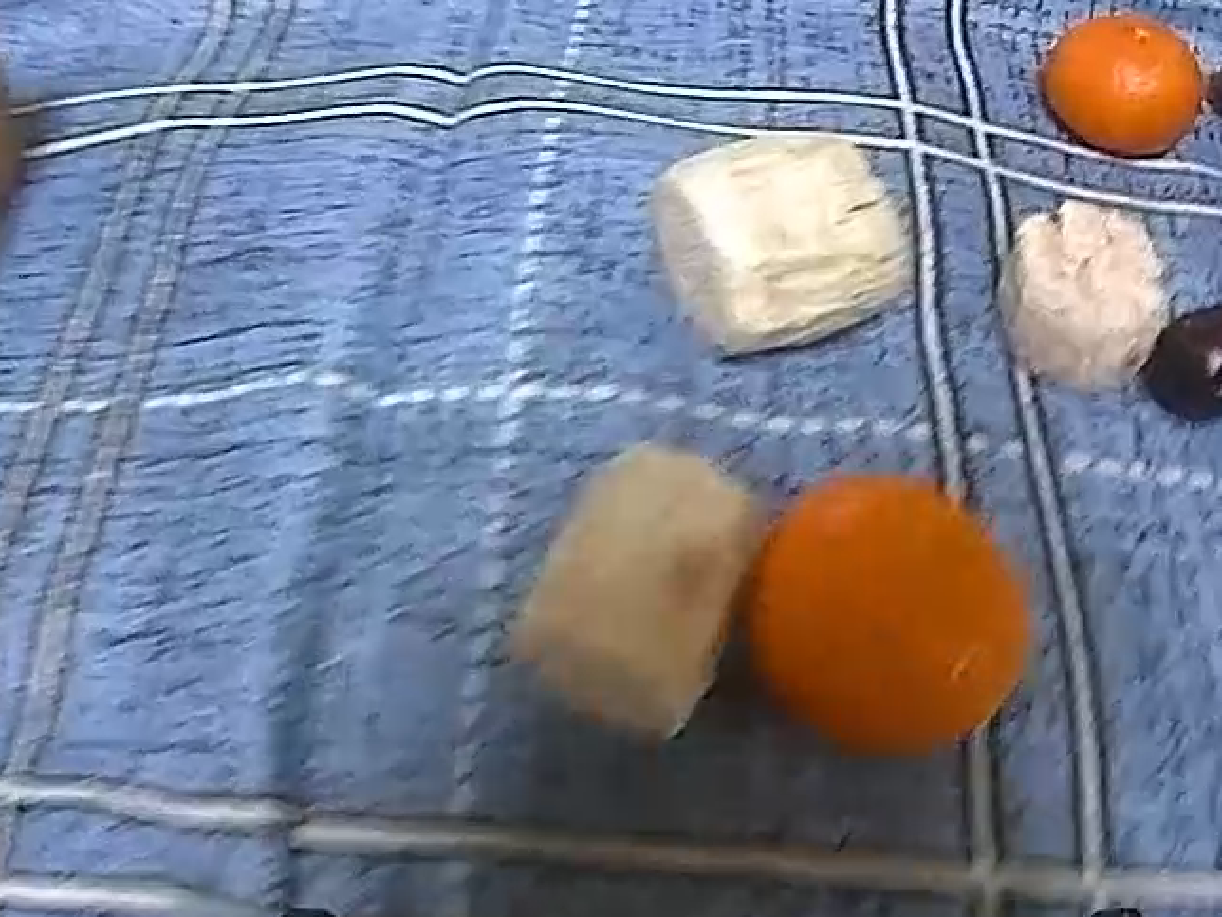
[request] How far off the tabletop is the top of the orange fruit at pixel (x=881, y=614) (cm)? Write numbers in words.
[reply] Three centimetres.
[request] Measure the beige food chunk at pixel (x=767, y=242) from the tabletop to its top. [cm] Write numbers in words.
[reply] Three centimetres.
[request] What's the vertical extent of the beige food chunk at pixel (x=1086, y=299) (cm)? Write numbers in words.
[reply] Two centimetres.
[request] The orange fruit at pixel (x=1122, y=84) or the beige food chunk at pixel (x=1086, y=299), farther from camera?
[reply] The orange fruit.
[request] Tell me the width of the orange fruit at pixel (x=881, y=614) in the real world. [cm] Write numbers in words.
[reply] Four centimetres.
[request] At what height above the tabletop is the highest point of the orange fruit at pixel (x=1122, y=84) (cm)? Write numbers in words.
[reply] Two centimetres.
